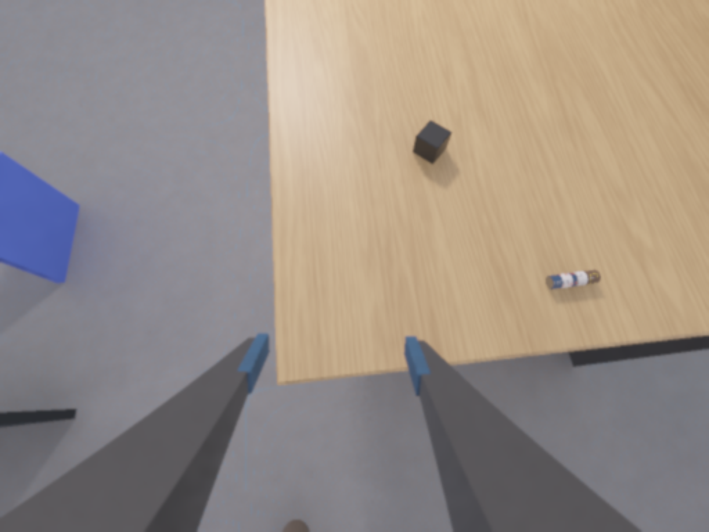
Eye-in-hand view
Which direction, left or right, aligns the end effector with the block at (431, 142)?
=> right
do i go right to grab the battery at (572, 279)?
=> Yep.
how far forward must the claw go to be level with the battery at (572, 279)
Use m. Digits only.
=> 0.184
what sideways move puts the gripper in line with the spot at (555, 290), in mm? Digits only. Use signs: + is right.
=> +223
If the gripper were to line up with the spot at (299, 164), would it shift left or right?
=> left
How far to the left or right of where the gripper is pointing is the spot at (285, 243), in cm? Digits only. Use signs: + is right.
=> -6.5
